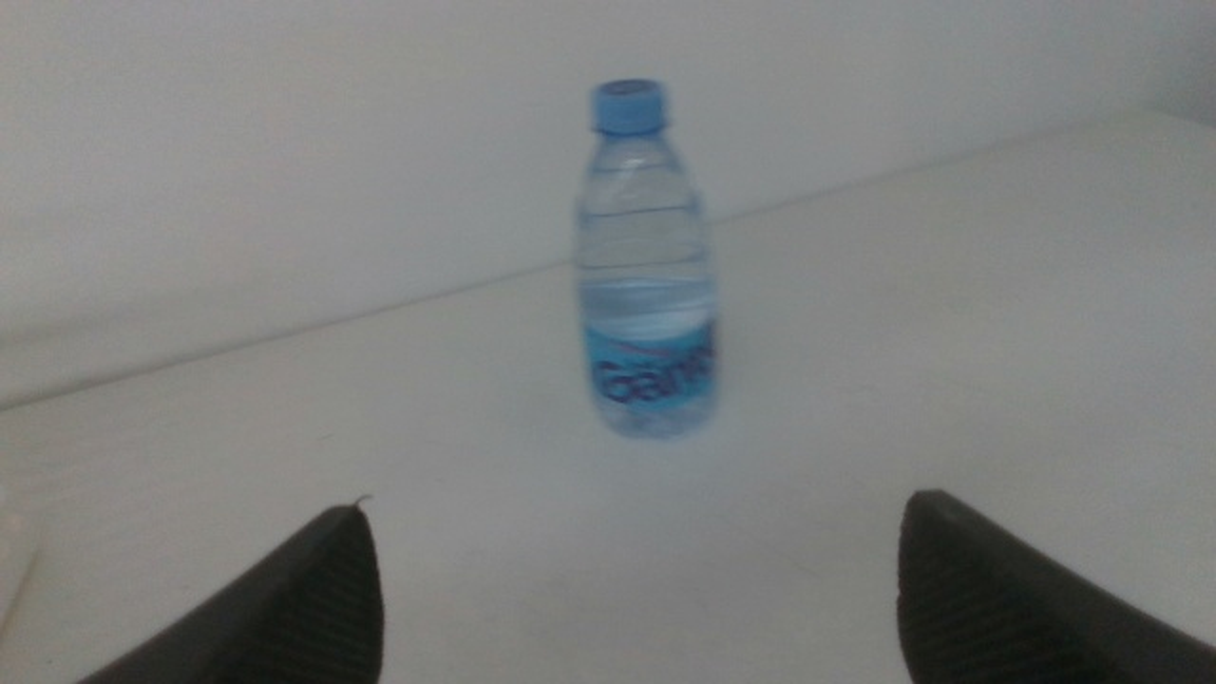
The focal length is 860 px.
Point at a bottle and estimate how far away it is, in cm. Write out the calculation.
Location: (648, 293)
Opposite edges: (576, 265), (709, 254)
Span in the image = √((709 - 576)² + (265 - 254)²) = 133 px
Physical span ≈ 6.3 cm
Depth = focal length × physical span / span in the image = 860 × 6.3 / 133 = 40.7 cm
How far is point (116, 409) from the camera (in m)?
0.491
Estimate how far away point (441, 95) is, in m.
0.508
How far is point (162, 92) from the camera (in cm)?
45.1
